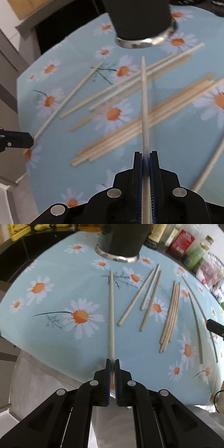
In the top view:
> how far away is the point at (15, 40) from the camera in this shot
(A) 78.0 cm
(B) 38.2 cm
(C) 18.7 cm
(A)
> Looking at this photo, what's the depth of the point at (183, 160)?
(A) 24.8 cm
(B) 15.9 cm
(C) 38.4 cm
(B)
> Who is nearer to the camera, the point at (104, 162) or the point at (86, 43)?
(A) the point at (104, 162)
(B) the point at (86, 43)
(A)
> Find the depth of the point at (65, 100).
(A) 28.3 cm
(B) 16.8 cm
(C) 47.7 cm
(A)
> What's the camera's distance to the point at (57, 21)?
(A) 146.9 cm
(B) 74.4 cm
(B)
